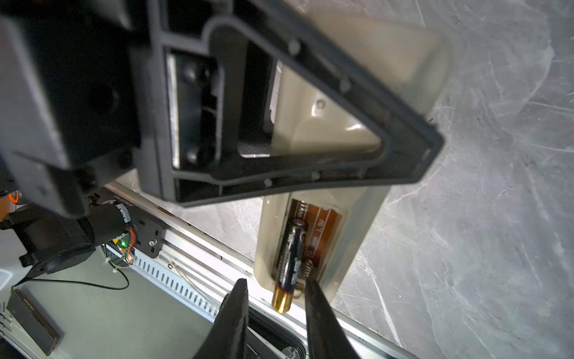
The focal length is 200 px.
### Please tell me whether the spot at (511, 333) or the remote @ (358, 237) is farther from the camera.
the spot at (511, 333)

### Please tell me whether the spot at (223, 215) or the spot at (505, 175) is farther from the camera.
the spot at (223, 215)

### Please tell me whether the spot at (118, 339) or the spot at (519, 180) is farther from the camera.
the spot at (118, 339)

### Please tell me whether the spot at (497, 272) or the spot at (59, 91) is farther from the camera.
the spot at (497, 272)

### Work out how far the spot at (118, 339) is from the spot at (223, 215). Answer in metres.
0.398 m

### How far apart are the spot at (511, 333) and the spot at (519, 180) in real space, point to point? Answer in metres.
0.182 m

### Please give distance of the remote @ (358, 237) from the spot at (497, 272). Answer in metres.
0.295 m

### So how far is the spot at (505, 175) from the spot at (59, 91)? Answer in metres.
0.357 m

